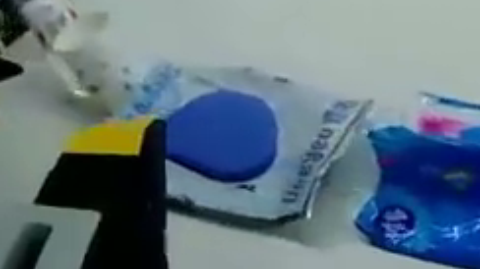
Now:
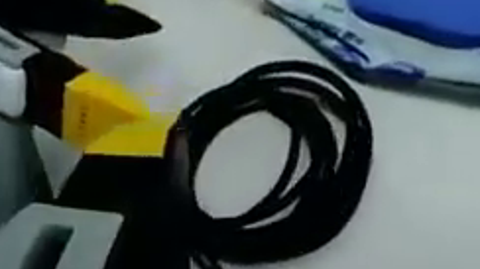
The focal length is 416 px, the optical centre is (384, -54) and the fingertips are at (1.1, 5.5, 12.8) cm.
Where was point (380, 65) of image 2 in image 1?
[168, 195]
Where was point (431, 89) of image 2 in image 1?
[203, 213]
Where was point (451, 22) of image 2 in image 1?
[218, 162]
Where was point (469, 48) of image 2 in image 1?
[228, 182]
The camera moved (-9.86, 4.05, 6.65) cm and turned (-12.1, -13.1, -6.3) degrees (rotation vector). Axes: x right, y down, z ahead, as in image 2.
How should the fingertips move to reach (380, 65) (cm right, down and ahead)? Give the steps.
Same point in image 1: (168, 195)
Lens distortion: too large to triangulate
Depth ≈ 19.9 cm
Right of the camera ≈ -0.2 cm
Down from the camera ≈ 5.9 cm
From the fingertips = (right, down, depth) − fingertips = (-0.2, 5.9, 19.9) − (1.1, 5.5, 12.8) = (-1.3, 0.4, 7.1) cm
Is that point where the fingertips would close? no
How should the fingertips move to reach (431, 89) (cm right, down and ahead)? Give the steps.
Same point in image 1: (203, 213)
Lens distortion: too large to triangulate
Depth ≈ 19.3 cm
Right of the camera ≈ 2.3 cm
Down from the camera ≈ 6.9 cm
From the fingertips = (right, down, depth) − fingertips = (2.3, 6.9, 19.3) − (1.1, 5.5, 12.8) = (1.2, 1.4, 6.5) cm
Is that point where the fingertips would close? no
